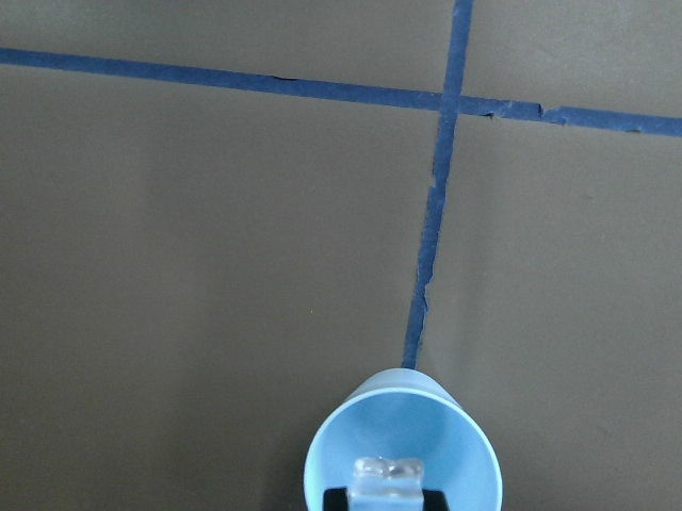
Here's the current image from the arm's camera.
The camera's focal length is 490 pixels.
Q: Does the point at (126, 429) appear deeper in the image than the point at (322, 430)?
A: Yep
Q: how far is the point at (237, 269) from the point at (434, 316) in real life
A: roughly 11.6 cm
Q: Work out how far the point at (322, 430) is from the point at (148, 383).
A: Just about 14.3 cm.
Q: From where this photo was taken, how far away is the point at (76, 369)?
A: About 29.8 cm.
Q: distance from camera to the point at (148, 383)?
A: The camera is 29.2 cm from the point at (148, 383).
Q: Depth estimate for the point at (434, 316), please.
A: The depth is 27.3 cm.
